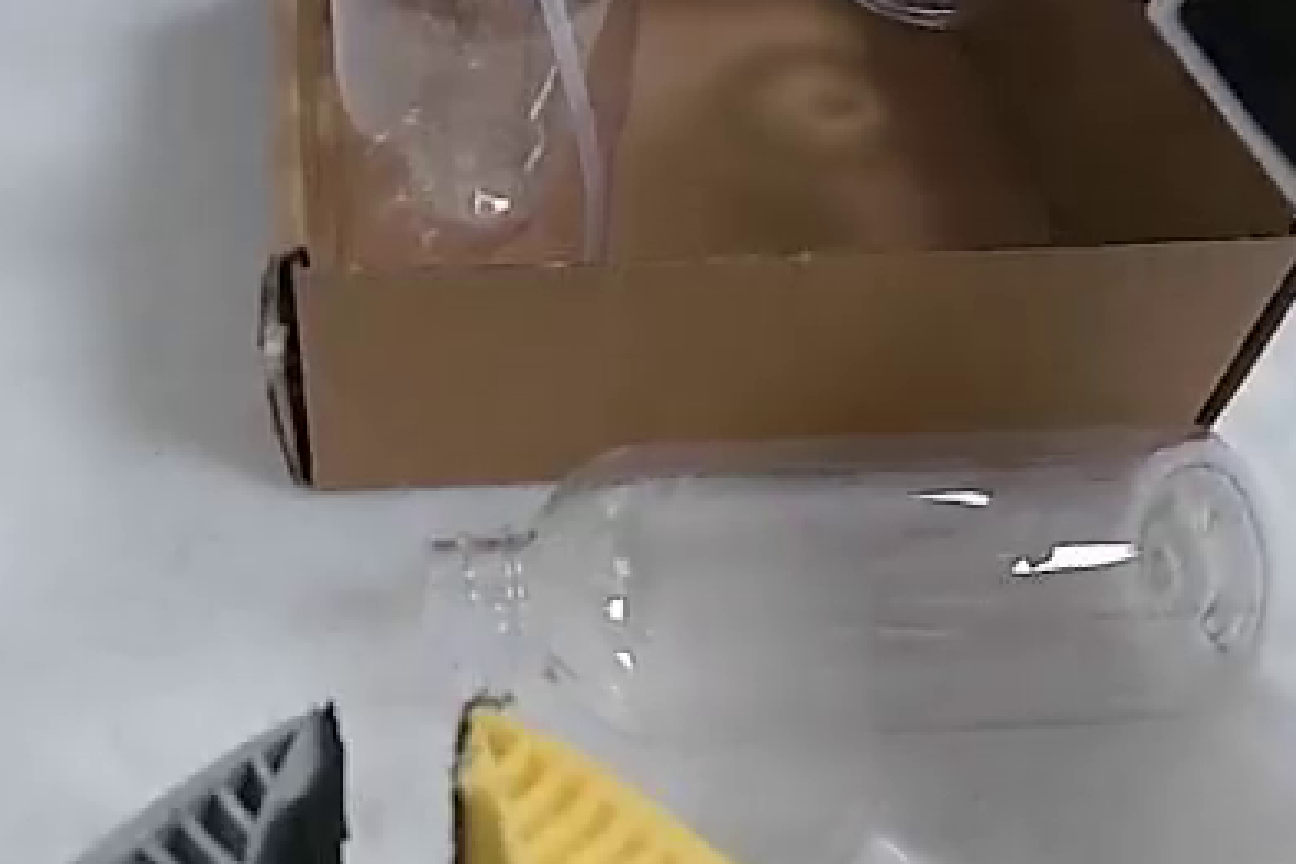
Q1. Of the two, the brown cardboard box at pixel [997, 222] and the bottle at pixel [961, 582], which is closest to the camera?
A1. The bottle is closer to the camera.

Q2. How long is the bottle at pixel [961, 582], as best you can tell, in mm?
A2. It's about 131 mm long.

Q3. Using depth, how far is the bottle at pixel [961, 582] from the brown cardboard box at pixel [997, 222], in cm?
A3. Straight line: 9.6 cm.

